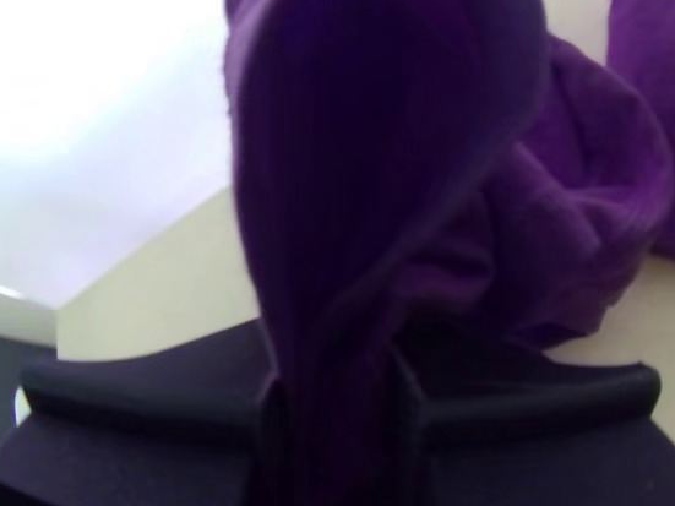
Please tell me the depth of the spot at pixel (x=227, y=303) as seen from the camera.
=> That's 42.7 cm.
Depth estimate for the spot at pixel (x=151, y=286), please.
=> Roughly 51.8 cm.
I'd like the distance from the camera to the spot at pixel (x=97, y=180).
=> The depth is 58.3 cm.
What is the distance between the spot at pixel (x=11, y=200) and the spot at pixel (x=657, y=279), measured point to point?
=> About 85.4 cm.
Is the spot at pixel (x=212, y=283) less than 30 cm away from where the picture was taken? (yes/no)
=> No.
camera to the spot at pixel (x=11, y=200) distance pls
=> Roughly 56.7 cm from the viewpoint.
